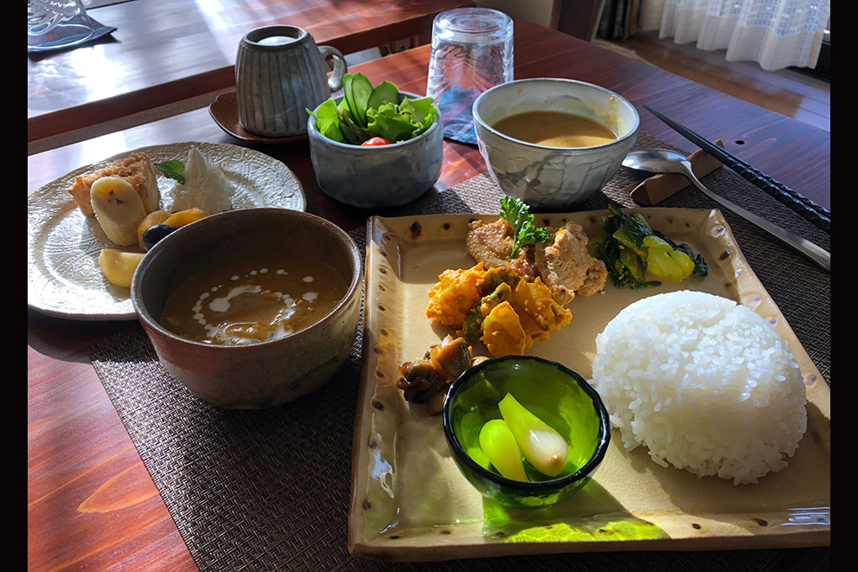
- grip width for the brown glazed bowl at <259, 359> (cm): 11.0
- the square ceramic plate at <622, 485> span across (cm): 21.9
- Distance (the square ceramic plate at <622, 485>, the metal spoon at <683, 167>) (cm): 29.5
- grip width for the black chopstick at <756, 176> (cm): 0.8
